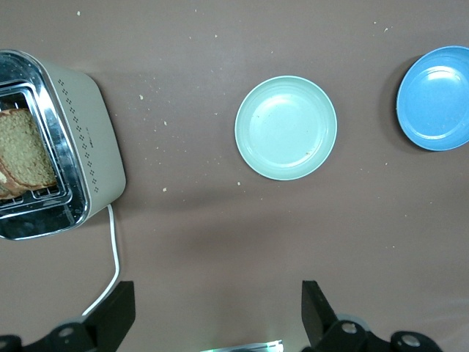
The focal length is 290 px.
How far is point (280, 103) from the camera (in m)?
0.549
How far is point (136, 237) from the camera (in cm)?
59.5
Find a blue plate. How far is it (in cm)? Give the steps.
Location: (432, 108)
Edge pixels: (432, 50), (432, 149)
Size in pixels = 149 - 50 = 99 px
Real size ≈ 18.9 cm
Distance from the camera = focal length × real size / size in pixels = 290 × 18.9 / 99 = 55.4 cm
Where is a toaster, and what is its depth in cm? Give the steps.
Location: (64, 102)
Edge pixels: (63, 67), (63, 231)
Size in pixels = 231 - 67 = 164 px
Real size ≈ 23.8 cm
Distance from the camera = focal length × real size / size in pixels = 290 × 23.8 / 164 = 42.1 cm
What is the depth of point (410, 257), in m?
0.638
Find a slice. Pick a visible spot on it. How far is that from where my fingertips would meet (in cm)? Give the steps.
Where the fingertips would meet: at (219, 286), depth ≈ 16.4 cm
Slice: at (26, 170), depth ≈ 36.4 cm
Forward = object depth - fingertip depth = 36.4 - 16.4 = 20.0 cm
Right of the fingertips ≈ -26.1 cm
Down from the fingertips ≈ -7.3 cm
Straight-line distance = √(forward² + right² + down²) = √(20.0² + (-26.1)² + (-7.3)²) = 33.7 cm
